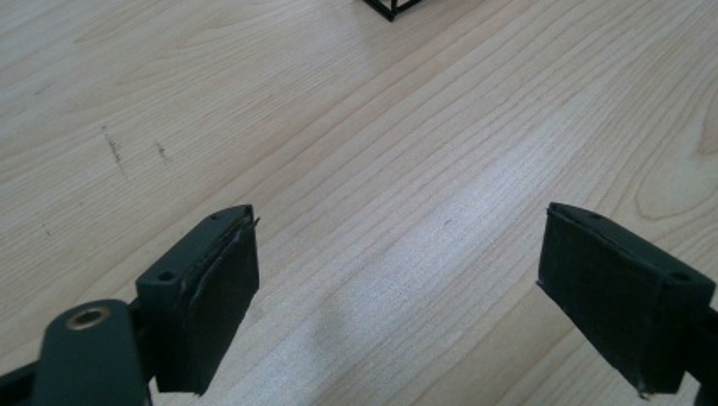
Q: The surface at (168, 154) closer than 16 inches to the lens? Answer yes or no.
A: Yes.
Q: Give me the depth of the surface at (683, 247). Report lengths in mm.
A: 140
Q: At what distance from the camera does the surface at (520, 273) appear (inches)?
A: 5.6
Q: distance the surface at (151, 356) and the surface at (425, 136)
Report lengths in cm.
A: 14.2
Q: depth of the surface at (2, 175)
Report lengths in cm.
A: 19.2
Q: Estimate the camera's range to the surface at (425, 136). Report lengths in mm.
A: 174
